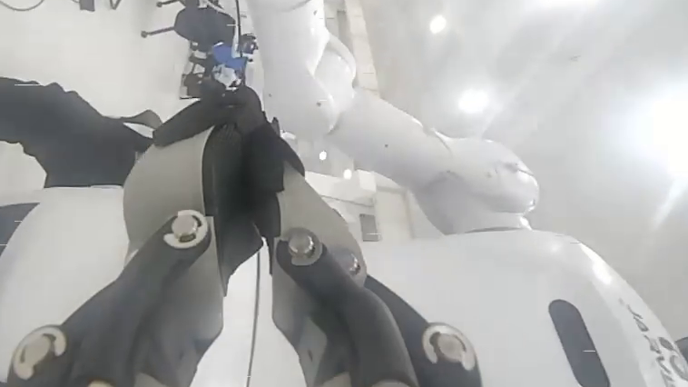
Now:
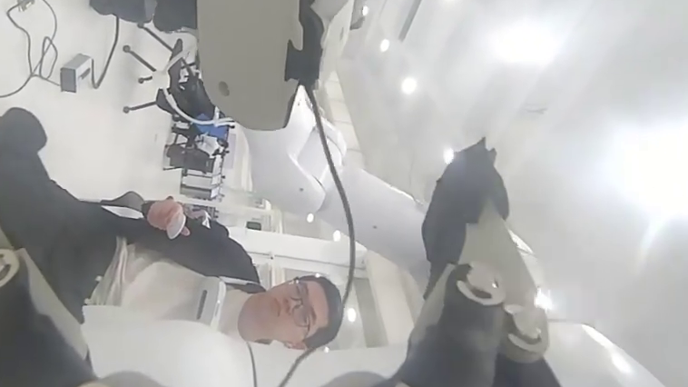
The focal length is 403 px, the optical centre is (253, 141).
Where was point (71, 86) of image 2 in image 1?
[89, 5]
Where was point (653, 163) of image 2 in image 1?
[682, 119]
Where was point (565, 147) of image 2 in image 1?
[592, 97]
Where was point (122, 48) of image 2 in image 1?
out of view
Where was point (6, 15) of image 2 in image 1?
out of view
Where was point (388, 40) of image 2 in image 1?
out of view
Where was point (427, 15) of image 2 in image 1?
out of view
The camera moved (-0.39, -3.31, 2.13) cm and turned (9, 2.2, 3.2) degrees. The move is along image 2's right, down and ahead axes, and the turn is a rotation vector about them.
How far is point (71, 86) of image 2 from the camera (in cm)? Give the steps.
Match in image 1: (89, 5)
Lens distortion: small
Without the rotation = (89, 5) rotated by (-9, -2.2, -3.2) degrees = (72, 80)
Parallax in y = 80 - 86 = -6 px, too small to triangulate
Estimated depth ≈ 204.7 cm
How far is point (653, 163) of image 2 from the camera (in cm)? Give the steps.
Match in image 1: (682, 119)
Lens distortion: small
Without the rotation = (682, 119) rotated by (-9, -2.2, -3.2) degrees = (650, 159)
Parallax in y = 159 - 163 = -4 px, too small to triangulate
Estimated depth ≈ 355.6 cm
